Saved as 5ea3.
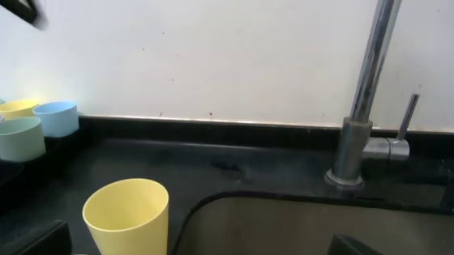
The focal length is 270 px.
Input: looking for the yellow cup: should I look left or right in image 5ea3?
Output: left
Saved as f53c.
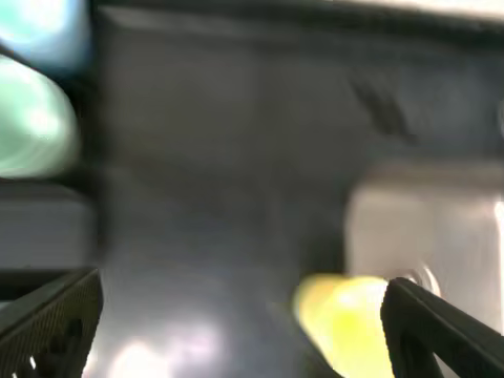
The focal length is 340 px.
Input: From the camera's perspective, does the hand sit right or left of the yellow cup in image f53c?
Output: left
